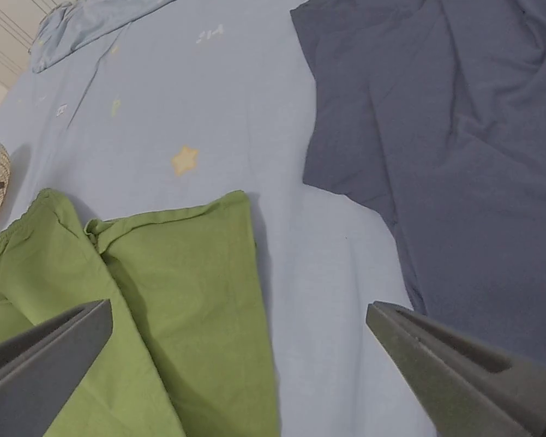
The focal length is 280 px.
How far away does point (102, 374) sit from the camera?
23.0 centimetres

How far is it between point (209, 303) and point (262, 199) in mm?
98

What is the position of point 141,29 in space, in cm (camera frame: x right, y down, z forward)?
(-28.8, -41.5, 49.6)

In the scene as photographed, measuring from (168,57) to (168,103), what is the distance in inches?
4.82

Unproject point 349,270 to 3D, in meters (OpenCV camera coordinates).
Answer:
(0.055, 0.038, 0.205)

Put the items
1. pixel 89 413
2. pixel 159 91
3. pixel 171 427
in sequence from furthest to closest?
1. pixel 159 91
2. pixel 89 413
3. pixel 171 427

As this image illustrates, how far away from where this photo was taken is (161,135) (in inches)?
12.98

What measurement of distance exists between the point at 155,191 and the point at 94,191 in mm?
118

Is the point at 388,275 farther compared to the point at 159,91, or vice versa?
the point at 159,91

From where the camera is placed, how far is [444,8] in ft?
0.769

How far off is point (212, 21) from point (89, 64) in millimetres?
381

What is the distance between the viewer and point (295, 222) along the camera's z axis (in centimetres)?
23.2

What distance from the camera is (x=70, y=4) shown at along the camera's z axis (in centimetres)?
77.7

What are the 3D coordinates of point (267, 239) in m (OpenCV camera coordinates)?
(-0.004, 0.017, 0.235)

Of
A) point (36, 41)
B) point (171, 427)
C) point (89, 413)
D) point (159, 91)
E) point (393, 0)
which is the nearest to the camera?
point (171, 427)

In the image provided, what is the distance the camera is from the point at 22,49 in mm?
1169

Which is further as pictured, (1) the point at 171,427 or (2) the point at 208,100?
(2) the point at 208,100

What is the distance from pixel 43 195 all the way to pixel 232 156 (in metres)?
0.332

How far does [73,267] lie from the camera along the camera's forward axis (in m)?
0.278

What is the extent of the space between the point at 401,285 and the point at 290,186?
11.8cm

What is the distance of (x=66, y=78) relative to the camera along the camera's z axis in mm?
566

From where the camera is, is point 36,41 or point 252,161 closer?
point 252,161

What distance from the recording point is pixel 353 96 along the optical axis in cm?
24.8
